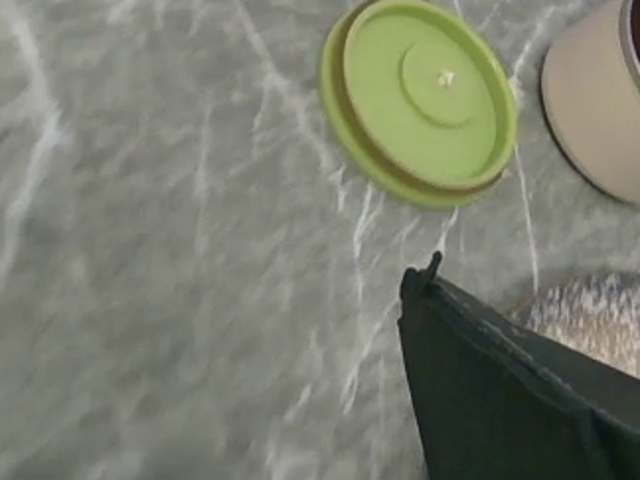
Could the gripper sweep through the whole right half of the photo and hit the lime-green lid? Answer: yes
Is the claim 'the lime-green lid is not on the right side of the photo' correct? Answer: no
